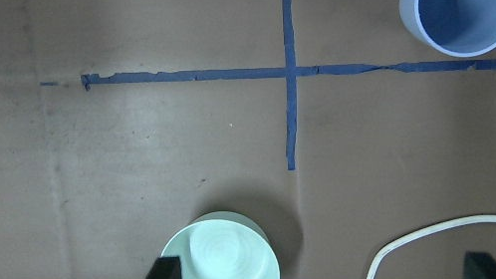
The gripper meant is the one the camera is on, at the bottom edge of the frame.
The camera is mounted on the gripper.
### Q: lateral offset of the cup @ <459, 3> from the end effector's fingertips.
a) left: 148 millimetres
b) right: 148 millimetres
b

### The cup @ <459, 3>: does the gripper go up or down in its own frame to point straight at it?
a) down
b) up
b

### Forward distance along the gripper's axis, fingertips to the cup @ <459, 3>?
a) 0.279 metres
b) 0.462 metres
a

